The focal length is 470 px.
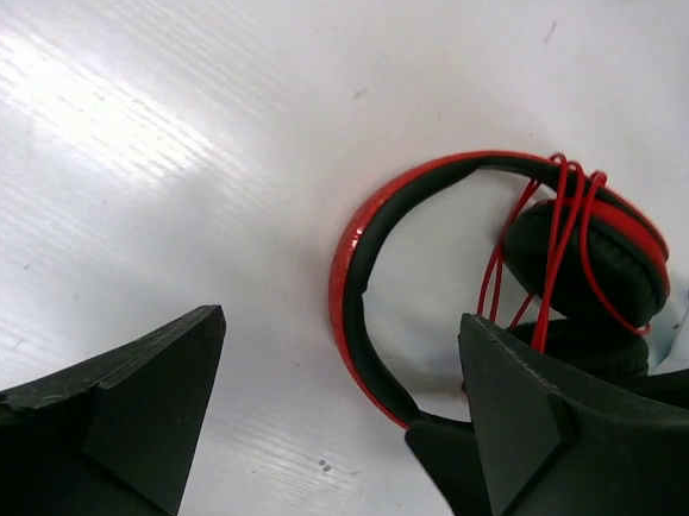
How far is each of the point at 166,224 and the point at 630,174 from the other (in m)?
0.302

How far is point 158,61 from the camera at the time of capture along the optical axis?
21.9 centimetres

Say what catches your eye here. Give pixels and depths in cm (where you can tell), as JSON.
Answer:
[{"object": "red-and-black headband", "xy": [355, 236], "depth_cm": 22.5}, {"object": "thin red cable", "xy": [562, 236]}]

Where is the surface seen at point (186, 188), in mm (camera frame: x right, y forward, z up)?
(-77, 230, 34)

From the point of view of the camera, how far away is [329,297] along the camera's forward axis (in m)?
0.255

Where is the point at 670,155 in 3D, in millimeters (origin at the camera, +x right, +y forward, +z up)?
(235, 329, 74)

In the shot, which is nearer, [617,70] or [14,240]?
[14,240]

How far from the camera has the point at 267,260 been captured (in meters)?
0.247

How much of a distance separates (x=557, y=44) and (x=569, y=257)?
0.478 feet

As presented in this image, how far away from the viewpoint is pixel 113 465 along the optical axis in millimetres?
91

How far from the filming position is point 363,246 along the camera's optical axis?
22.4 cm

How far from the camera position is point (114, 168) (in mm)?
219

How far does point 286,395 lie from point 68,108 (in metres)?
0.176

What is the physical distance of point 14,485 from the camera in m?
0.066

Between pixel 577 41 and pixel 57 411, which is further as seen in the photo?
pixel 577 41

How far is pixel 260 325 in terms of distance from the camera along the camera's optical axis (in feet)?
0.820

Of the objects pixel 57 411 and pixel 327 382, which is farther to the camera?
pixel 327 382

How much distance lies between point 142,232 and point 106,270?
0.024 m
